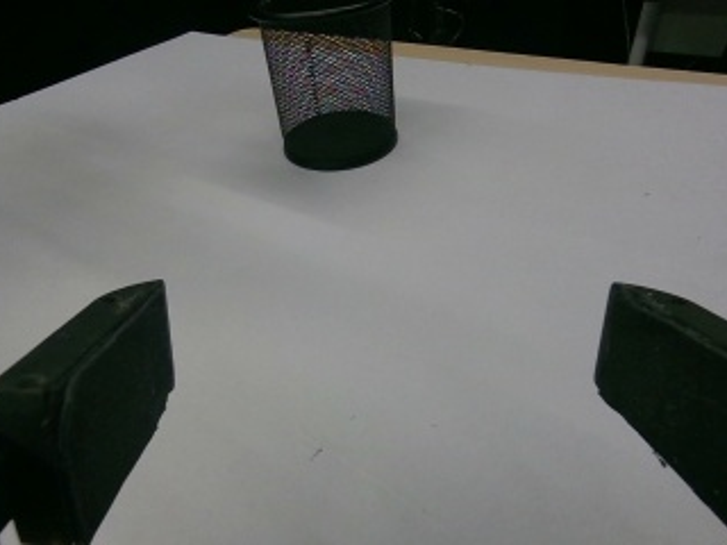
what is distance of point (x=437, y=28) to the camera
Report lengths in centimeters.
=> 184.4
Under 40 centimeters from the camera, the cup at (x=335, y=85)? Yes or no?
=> Yes.
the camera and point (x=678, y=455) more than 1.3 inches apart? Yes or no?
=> Yes.
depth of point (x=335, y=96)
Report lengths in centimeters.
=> 29.8
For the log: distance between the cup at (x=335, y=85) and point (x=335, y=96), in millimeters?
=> 7
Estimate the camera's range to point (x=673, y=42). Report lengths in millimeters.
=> 1420
